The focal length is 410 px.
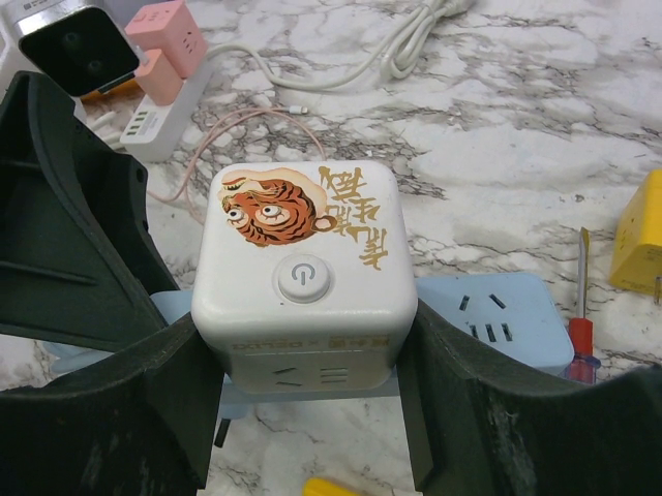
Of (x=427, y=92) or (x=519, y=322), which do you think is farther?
(x=427, y=92)

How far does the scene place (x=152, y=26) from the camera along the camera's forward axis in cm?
43.3

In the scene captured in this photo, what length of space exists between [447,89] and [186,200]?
29.3cm

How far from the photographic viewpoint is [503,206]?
334mm

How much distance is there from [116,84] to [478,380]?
0.784ft

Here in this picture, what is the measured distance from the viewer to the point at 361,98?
437 millimetres

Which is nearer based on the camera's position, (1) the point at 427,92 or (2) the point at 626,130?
(2) the point at 626,130

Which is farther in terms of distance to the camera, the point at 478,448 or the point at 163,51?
the point at 163,51

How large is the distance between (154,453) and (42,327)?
0.322ft

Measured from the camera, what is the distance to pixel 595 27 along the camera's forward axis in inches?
16.23

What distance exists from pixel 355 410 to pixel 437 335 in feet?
0.660

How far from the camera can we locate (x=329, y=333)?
3.81 inches

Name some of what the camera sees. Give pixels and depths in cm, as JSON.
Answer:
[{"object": "plug", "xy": [303, 257], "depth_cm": 10.1}, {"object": "socket strip", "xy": [497, 316], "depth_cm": 15.7}]

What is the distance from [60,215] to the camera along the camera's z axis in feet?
0.518

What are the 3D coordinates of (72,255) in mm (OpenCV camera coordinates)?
(-101, 2, 155)

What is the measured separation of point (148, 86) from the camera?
44.0 cm

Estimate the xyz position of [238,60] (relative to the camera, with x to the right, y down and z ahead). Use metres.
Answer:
(-0.125, -0.249, 0.527)

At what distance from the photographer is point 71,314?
150 millimetres
